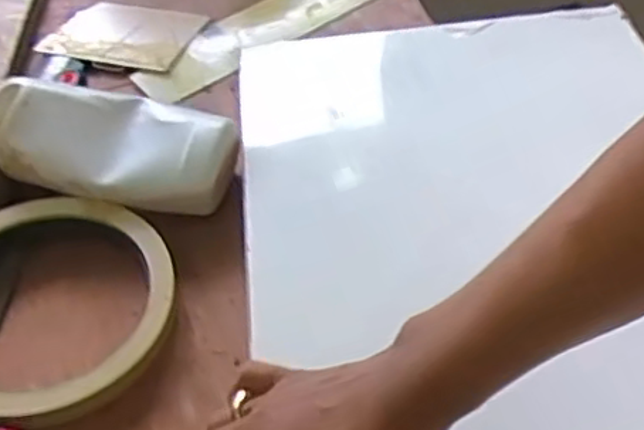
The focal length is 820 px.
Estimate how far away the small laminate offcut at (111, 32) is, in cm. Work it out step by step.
Opposite edges: (33, 49), (209, 19)
Physical span ≈ 18.7 cm
Span in pixels = √((209 − 33)² + (49 − 19)²) = 179 px
Depth = focal length × physical span / span in pixels = 820 × 18.7 / 179 = 85.7 cm
